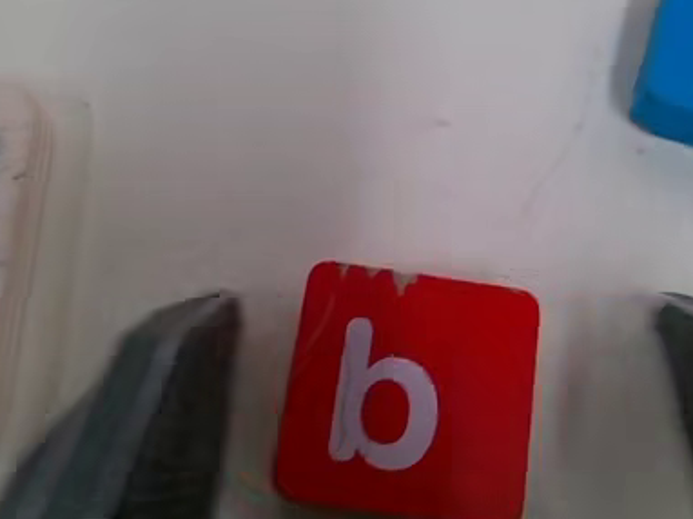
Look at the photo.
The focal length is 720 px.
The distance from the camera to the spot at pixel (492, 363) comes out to 9 centimeters.
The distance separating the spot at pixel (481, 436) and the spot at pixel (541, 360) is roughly 2 centimeters.
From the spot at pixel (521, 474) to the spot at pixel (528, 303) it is 2 centimeters.
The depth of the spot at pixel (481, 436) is 9 centimeters.
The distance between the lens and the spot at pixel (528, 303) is 10 centimeters.
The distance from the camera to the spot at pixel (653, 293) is 11 centimeters.
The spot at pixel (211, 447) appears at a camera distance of 8 centimeters.
